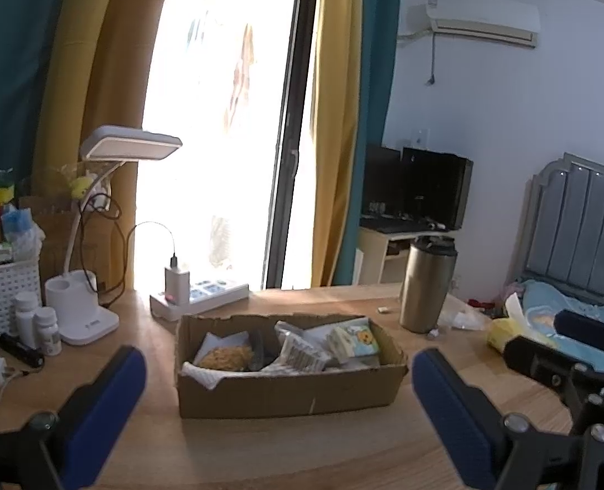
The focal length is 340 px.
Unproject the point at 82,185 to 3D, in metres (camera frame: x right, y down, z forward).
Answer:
(-0.367, -0.106, 0.483)

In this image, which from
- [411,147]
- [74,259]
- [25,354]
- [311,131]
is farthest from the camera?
[411,147]

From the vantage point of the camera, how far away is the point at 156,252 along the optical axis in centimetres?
146.4

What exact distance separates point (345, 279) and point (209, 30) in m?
1.426

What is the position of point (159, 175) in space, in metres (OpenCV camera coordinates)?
(-0.631, -0.317, 1.412)

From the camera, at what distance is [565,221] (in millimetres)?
1728

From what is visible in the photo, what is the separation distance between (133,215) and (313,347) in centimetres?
47.7

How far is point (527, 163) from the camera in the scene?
185.7 cm

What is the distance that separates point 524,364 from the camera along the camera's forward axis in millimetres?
142

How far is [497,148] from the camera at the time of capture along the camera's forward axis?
1.948m

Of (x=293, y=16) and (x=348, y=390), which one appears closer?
(x=348, y=390)

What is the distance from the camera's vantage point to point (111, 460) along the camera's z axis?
23.3cm

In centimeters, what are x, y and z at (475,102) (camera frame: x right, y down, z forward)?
(120.0, -97.2, 197.0)

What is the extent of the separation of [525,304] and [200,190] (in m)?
1.692

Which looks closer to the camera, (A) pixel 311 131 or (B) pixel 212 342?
(B) pixel 212 342

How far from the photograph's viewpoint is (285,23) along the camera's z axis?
1.342 m

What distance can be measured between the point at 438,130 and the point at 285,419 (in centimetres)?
224.3

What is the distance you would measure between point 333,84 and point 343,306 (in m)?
0.827

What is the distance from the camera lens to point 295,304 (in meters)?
0.650

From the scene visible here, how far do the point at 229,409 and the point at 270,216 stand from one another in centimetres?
123.6

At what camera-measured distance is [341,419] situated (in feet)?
1.161

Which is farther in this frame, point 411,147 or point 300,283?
point 411,147

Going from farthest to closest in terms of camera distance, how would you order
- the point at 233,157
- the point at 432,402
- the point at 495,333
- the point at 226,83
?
the point at 226,83 → the point at 233,157 → the point at 495,333 → the point at 432,402
